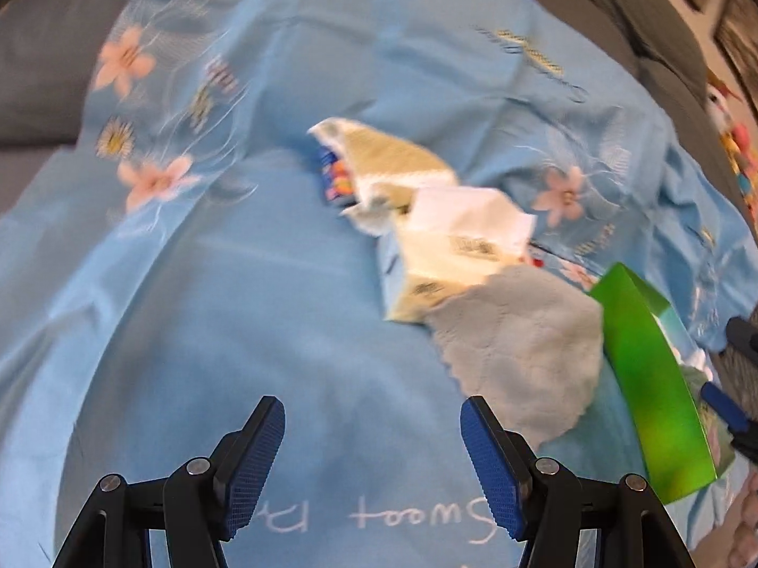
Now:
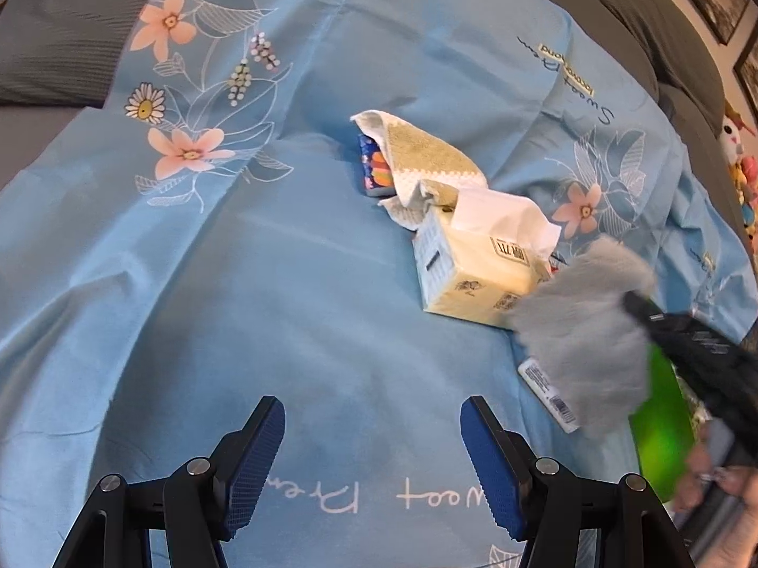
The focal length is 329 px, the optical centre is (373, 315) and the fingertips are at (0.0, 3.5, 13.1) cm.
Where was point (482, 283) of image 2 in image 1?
[440, 285]
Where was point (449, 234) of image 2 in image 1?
[404, 237]
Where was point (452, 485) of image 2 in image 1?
[414, 502]
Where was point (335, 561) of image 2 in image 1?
out of view
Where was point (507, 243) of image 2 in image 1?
[471, 240]
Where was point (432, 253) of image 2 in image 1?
[390, 259]
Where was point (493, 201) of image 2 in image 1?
[453, 197]
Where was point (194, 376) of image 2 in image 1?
[153, 401]
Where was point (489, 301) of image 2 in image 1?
[451, 303]
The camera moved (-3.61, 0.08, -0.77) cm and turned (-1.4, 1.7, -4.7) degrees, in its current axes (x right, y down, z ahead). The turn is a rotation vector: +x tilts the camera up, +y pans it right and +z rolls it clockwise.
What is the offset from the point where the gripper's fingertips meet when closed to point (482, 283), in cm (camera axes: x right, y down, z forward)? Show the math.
Same point in image 1: (440, 285)
Lens distortion: too large to triangulate
Estimated depth ≈ 22.3 cm
Right of the camera ≈ 7.7 cm
Down from the camera ≈ -2.3 cm
From the fingertips = (right, down, depth) − fingertips = (7.7, -2.3, 22.3) − (0.0, 3.5, 13.1) = (7.7, -5.8, 9.2) cm
If I closed now, would that point be between the fingertips? no
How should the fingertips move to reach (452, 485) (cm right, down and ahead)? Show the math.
Same point in image 1: (414, 502)
Lens distortion: too large to triangulate
Estimated depth ≈ 16.8 cm
Right of the camera ≈ 4.6 cm
Down from the camera ≈ 9.8 cm
From the fingertips = (right, down, depth) − fingertips = (4.6, 9.8, 16.8) − (0.0, 3.5, 13.1) = (4.6, 6.3, 3.7) cm
If I closed now, would that point be between the fingertips? no
